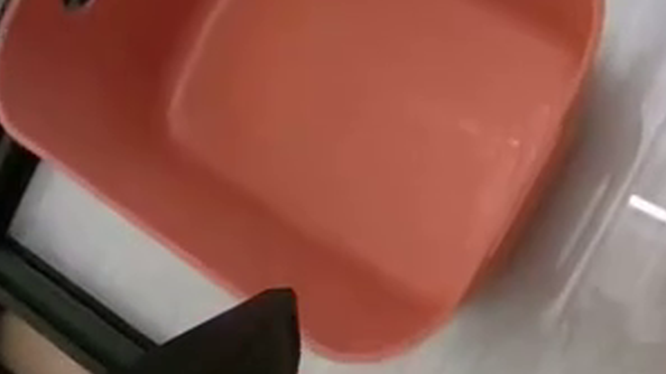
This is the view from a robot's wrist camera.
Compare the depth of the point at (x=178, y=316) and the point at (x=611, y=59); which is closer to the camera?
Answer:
The point at (x=611, y=59)
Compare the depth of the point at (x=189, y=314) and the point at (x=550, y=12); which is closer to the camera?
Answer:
The point at (x=550, y=12)
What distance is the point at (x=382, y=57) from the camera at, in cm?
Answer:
About 31.3 cm
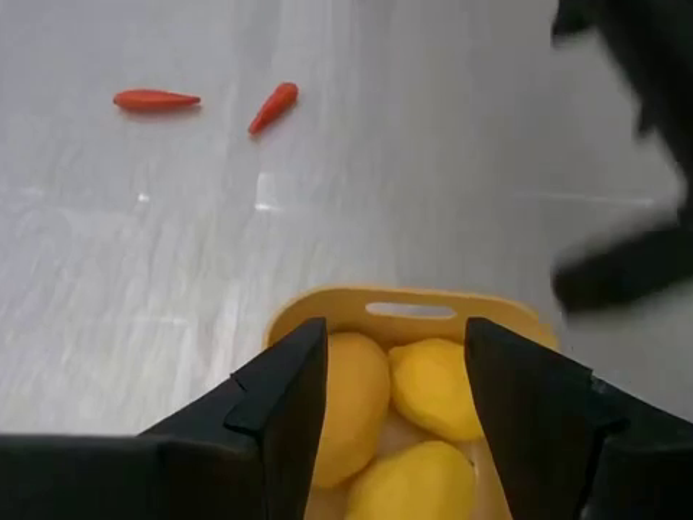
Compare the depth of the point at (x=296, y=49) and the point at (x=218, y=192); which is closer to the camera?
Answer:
The point at (x=218, y=192)
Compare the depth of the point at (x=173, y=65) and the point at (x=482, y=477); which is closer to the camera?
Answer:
The point at (x=482, y=477)
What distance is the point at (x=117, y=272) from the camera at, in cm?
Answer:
About 29.8 cm
